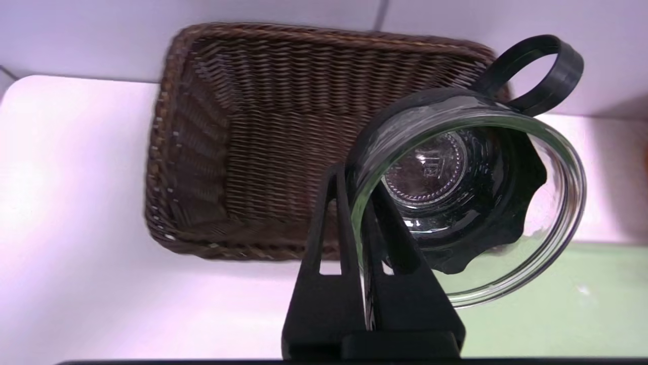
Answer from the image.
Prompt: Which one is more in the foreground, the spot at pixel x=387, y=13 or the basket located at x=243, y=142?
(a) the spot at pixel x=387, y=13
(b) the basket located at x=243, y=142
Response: (a) the spot at pixel x=387, y=13

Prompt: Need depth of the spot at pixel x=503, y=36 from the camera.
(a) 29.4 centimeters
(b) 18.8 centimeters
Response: (a) 29.4 centimeters

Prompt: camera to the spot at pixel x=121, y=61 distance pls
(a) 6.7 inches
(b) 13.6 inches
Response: (b) 13.6 inches

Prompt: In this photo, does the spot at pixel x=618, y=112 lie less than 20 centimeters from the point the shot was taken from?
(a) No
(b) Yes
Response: (a) No

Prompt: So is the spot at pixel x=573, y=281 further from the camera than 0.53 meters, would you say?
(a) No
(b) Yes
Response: (a) No

